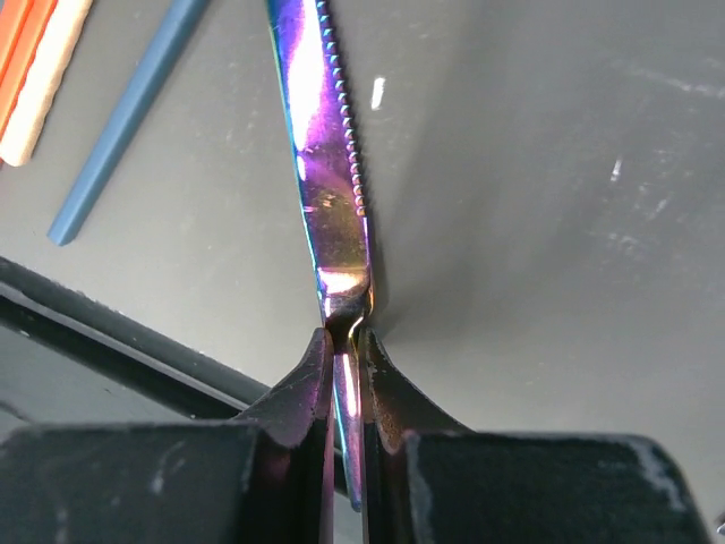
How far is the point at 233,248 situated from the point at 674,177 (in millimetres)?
127

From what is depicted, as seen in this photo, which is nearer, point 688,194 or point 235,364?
point 688,194

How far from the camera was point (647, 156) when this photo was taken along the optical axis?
0.103m

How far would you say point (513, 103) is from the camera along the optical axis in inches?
4.18

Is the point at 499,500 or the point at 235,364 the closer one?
the point at 499,500

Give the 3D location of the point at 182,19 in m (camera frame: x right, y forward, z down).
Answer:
(-0.048, 0.118, -0.069)

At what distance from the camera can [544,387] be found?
0.462 ft

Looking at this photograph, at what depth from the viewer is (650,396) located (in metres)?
0.132

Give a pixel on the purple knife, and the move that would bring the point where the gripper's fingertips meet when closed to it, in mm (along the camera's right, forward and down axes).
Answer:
[322,171], offset (-8, -25, -49)

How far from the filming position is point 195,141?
0.446 feet

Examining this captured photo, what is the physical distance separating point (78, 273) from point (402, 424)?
0.538ft

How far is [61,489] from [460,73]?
10.9cm

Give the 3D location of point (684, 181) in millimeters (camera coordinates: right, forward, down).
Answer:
(76, 104, -22)

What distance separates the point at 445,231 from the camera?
4.98 inches

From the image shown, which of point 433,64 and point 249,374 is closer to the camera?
point 433,64

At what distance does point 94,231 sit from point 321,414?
0.442 ft

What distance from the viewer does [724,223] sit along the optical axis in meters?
0.105

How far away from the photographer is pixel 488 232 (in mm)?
123
